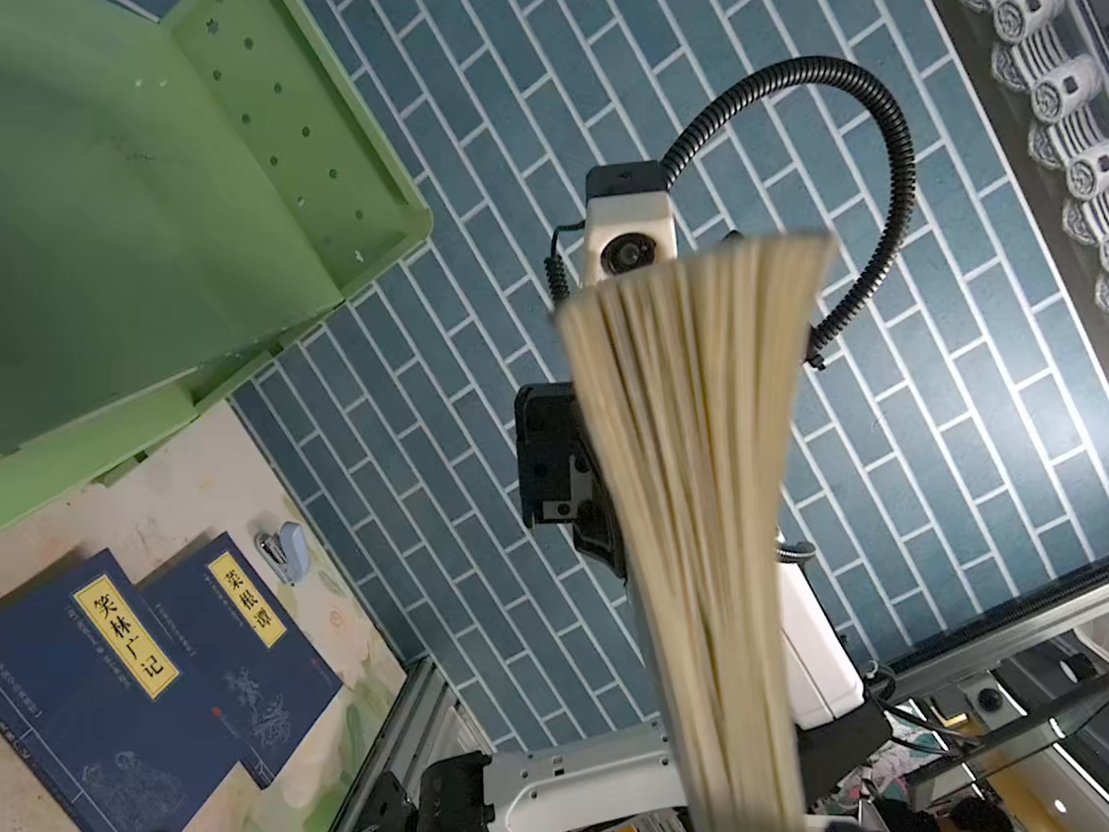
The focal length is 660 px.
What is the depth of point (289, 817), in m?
0.57
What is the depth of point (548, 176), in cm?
73.7
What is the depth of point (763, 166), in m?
0.70
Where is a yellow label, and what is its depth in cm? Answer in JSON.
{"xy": [101, 601], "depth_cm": 49.8}
